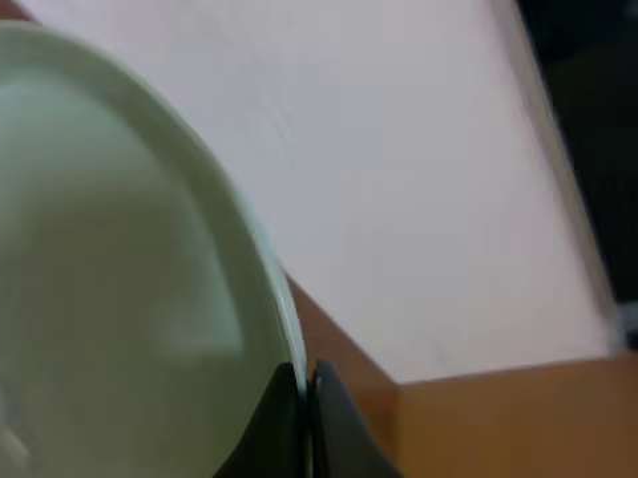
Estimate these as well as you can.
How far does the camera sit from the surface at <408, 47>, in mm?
397 millimetres
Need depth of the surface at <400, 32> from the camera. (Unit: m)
0.386 metres
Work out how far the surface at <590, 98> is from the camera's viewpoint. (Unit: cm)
45.4 centimetres
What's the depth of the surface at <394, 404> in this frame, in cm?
83.2 centimetres
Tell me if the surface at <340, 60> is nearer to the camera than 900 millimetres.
yes
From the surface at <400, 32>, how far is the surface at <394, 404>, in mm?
674 millimetres
